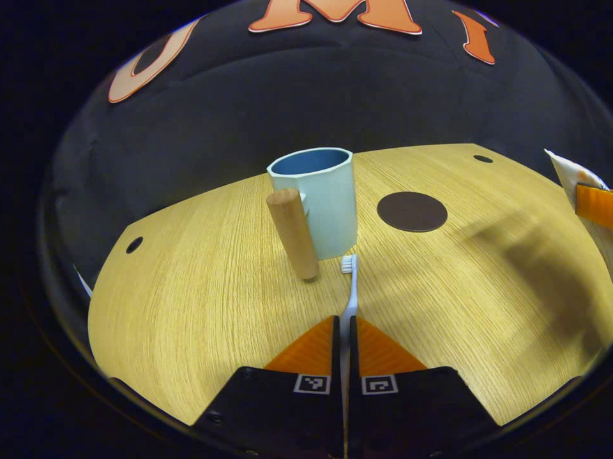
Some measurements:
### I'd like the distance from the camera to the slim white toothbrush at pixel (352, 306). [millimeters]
170mm

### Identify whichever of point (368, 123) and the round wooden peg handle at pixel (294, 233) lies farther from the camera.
point (368, 123)

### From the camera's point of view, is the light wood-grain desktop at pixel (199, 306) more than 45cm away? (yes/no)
no

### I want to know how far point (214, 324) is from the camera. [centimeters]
18.7cm

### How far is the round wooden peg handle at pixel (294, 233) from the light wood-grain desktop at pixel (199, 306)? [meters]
0.168m

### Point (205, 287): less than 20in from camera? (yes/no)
yes

